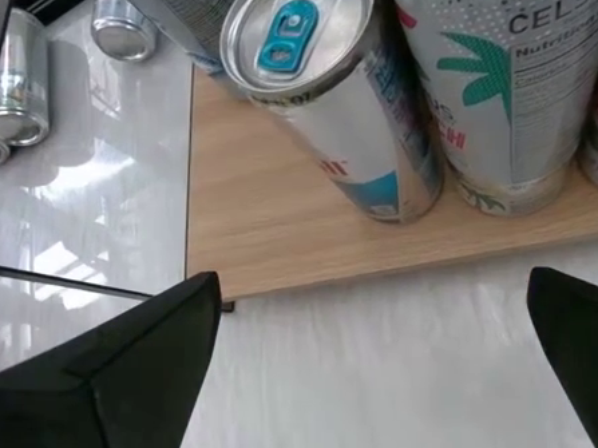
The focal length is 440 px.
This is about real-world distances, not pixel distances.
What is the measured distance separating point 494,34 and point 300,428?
0.252m

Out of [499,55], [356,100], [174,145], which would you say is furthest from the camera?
[174,145]

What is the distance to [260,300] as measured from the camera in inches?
12.42

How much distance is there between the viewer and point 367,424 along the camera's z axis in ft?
0.841

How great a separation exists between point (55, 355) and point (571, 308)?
9.5cm

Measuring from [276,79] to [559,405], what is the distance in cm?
21.7

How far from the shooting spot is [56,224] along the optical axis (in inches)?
17.45

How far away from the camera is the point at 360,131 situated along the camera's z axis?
0.149 metres

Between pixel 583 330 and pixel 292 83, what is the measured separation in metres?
0.097

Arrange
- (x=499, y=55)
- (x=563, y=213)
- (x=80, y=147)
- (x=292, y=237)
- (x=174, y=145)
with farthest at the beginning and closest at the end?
(x=80, y=147) → (x=174, y=145) → (x=292, y=237) → (x=563, y=213) → (x=499, y=55)

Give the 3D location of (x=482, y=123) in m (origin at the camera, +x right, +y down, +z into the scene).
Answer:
(0.058, -0.032, 0.133)

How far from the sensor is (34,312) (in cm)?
41.7

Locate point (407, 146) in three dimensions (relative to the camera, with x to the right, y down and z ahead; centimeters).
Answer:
(4.4, -3.1, 17.1)

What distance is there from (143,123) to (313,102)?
0.343 meters

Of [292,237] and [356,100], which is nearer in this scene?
[356,100]

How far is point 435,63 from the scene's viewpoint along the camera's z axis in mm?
117

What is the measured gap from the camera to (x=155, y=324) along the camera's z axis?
0.256 feet

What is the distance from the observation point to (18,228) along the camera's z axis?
0.468 metres

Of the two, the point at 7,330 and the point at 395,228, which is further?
the point at 7,330

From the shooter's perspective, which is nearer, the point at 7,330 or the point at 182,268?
the point at 182,268

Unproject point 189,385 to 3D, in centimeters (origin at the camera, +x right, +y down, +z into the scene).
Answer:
(-2.2, 3.3, 9.1)

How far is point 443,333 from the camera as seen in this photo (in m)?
0.253

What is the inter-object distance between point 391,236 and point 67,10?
1.786 ft
